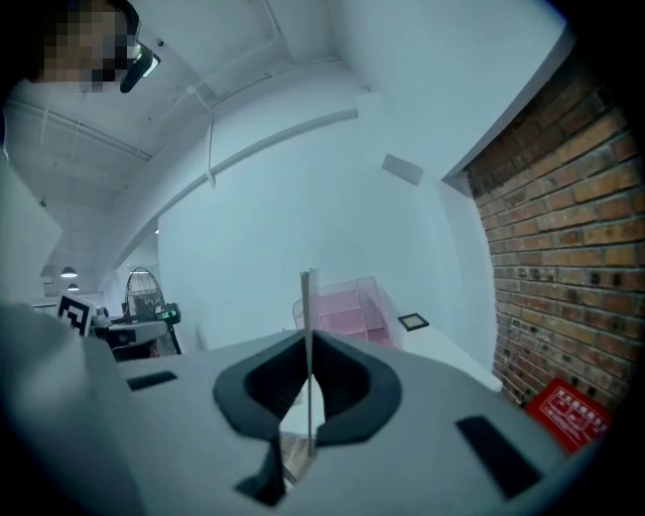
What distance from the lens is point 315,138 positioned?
858 mm

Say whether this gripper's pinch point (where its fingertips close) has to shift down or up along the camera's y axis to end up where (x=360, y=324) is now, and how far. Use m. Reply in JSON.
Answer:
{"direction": "down", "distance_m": 0.153}

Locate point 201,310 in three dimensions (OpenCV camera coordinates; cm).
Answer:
(-96.4, 42.8, 101.8)

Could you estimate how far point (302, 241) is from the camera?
0.856 m

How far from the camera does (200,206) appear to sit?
3.417 feet

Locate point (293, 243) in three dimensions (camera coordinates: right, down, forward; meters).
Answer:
(-0.149, -0.087, 0.867)

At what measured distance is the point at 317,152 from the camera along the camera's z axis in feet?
2.797

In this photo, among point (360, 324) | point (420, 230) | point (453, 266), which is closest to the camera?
point (360, 324)

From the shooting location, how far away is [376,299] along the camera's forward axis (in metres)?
0.739

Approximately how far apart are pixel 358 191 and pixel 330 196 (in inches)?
6.36

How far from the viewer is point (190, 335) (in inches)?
41.38

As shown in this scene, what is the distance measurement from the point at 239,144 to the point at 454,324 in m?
1.822

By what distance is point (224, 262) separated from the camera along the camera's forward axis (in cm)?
96.8

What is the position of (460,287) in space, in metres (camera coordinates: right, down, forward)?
(0.656, 0.137, 0.554)

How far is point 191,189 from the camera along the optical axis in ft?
3.533

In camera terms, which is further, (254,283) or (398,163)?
(254,283)

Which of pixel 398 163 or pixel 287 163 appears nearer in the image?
pixel 398 163

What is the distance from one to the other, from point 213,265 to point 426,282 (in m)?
1.392

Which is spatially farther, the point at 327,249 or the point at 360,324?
the point at 327,249

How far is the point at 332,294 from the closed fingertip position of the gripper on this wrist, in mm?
678

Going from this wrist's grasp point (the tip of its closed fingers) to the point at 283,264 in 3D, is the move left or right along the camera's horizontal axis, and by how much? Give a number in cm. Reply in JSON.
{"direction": "left", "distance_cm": 20.3}

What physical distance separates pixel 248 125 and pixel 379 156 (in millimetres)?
1026

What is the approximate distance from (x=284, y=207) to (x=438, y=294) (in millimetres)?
1021

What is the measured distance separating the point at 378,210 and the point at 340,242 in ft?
0.906

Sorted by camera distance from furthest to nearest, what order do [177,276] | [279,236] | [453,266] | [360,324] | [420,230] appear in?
[177,276] → [279,236] → [420,230] → [453,266] → [360,324]

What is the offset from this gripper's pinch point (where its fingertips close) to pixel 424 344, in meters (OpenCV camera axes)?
(0.406, 0.273, 0.357)

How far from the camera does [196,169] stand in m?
1.007
